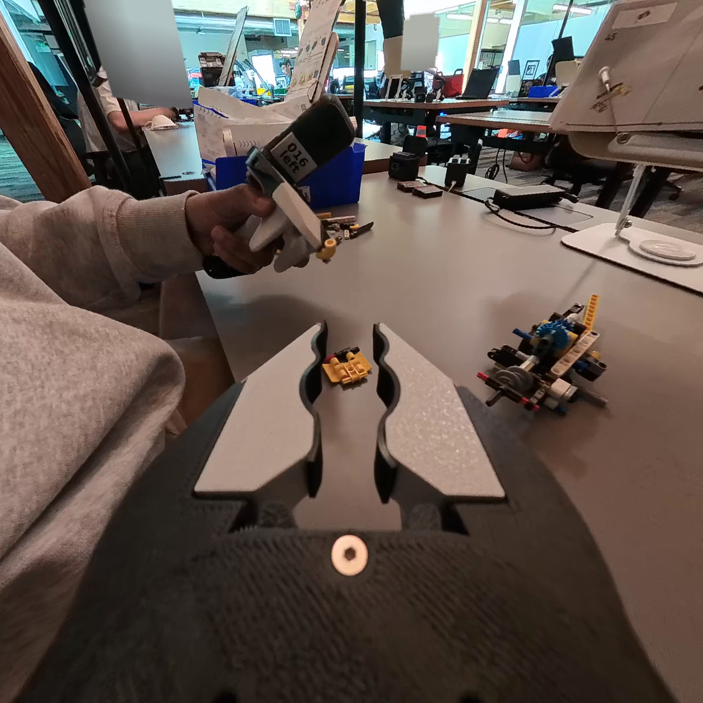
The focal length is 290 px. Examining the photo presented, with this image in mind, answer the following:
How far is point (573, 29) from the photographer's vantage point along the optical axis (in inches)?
164.60

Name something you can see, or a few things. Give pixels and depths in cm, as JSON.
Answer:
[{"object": "blue bin", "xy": [334, 178], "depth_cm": 58.0}, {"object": "grey sleeve", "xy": [76, 380], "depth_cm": 16.3}, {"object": "white book stand", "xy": [646, 247], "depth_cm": 42.3}, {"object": "grey table", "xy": [437, 274], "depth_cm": 39.6}, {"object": "partly built lego model", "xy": [547, 365], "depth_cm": 22.3}, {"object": "black power adapter", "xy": [528, 196], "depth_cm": 59.9}]

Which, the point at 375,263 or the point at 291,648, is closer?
the point at 291,648

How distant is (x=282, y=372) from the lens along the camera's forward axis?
9.8cm

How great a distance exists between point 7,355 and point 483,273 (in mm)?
445

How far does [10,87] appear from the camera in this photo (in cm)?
114.9

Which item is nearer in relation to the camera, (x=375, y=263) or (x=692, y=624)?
(x=692, y=624)

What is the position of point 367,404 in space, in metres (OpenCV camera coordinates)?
(0.012, 0.042, 0.236)

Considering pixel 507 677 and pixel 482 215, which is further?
pixel 482 215

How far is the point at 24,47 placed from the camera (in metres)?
3.38

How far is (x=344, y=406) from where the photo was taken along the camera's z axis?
23.5cm

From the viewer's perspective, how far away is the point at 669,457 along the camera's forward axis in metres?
0.20

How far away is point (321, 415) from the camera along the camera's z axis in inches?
8.98

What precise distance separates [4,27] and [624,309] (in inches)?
83.21

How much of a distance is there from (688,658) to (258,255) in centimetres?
36.7

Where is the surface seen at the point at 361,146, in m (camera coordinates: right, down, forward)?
(0.019, -0.394, 0.567)

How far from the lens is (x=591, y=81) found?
36.5 cm

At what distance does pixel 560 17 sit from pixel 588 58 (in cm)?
675.2
